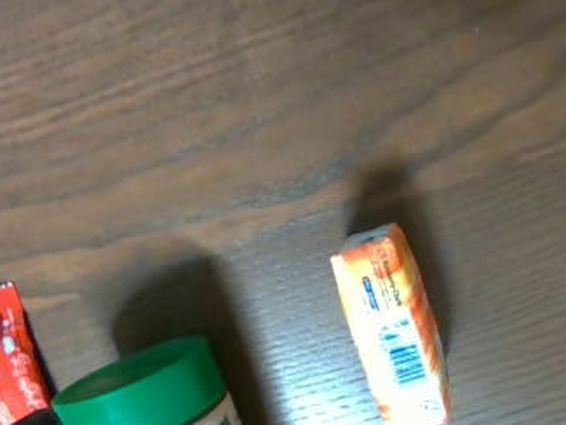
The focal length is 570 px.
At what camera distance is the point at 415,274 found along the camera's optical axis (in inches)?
8.64

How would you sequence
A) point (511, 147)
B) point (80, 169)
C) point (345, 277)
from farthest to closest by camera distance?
point (80, 169), point (511, 147), point (345, 277)

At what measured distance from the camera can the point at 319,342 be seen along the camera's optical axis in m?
0.262

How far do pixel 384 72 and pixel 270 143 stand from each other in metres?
0.060

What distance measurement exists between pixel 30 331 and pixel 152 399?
0.106 meters

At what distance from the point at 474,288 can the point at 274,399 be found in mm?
108

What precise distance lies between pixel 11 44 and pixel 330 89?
149mm

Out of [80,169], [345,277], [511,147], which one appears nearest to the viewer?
[345,277]

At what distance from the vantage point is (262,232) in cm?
26.3

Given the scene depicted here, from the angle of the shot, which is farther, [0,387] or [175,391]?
[0,387]

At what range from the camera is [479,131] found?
0.244 metres

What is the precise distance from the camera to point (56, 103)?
0.904 ft

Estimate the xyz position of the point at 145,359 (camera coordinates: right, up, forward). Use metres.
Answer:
(-0.059, -0.064, 0.250)

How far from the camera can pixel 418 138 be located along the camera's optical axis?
249mm

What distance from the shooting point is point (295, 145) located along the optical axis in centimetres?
25.8

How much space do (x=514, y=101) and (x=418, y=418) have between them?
0.461 ft

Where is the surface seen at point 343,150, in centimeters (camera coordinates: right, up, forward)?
(2.8, 2.8, 25.5)

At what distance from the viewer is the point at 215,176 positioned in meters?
0.265

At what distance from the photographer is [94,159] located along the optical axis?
0.900 feet

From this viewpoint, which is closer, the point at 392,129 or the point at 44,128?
the point at 392,129

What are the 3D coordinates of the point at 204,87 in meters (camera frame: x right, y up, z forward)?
(-0.034, 0.056, 0.263)

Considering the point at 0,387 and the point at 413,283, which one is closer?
the point at 413,283

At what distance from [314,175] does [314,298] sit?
57 mm
